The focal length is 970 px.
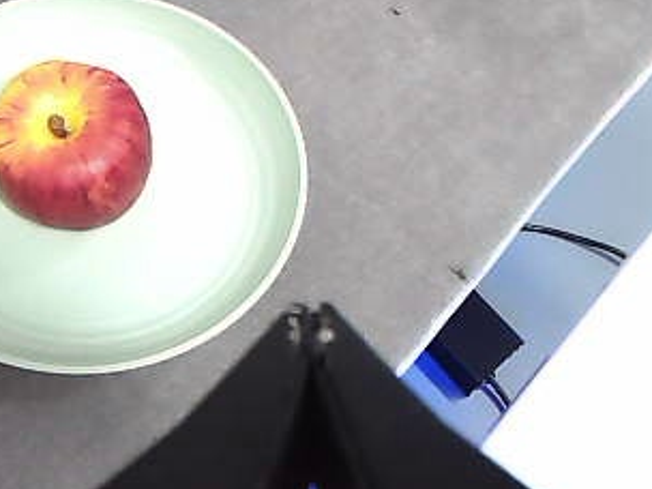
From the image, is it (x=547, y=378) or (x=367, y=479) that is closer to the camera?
(x=367, y=479)

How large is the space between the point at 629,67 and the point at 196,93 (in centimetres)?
25.4

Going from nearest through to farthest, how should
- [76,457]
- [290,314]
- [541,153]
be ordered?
1. [290,314]
2. [76,457]
3. [541,153]

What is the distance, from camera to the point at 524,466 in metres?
0.45

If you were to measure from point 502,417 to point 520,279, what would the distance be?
0.98m

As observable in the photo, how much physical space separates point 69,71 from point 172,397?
0.15m

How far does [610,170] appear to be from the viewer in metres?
1.54

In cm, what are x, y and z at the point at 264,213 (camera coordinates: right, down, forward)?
(-2.9, -1.5, 46.4)

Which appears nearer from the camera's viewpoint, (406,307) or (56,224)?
(56,224)

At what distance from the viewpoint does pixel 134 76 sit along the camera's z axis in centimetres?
48.5

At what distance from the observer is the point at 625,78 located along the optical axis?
55.7cm

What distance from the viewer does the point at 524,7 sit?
0.56 m

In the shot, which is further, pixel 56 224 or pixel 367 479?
pixel 56 224

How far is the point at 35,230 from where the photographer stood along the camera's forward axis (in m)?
0.44

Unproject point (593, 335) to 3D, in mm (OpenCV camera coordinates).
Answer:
(130, 44, 484)

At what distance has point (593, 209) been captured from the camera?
1.50 m

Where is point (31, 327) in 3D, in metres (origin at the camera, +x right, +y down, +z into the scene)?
(-0.128, 0.035, 0.426)

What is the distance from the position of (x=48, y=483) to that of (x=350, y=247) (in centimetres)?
17.2

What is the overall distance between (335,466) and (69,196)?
0.32m

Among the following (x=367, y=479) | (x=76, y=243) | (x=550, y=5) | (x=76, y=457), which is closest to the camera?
(x=367, y=479)

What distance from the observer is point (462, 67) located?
53.8 cm

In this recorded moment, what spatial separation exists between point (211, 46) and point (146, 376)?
16.7 cm

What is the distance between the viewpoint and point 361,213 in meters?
0.49
